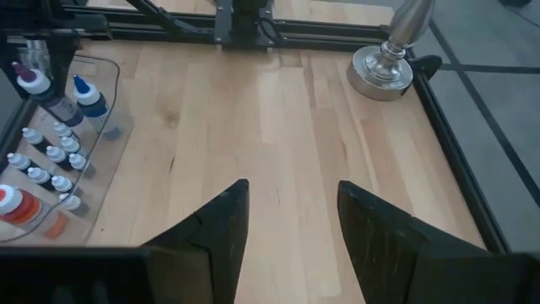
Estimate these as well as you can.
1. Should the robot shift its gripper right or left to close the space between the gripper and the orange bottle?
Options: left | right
left
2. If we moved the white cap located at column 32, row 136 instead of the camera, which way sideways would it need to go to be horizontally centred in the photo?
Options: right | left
right
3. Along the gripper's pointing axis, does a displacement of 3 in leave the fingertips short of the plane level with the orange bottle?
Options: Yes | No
Yes
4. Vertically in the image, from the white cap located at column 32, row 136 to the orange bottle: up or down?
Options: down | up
down
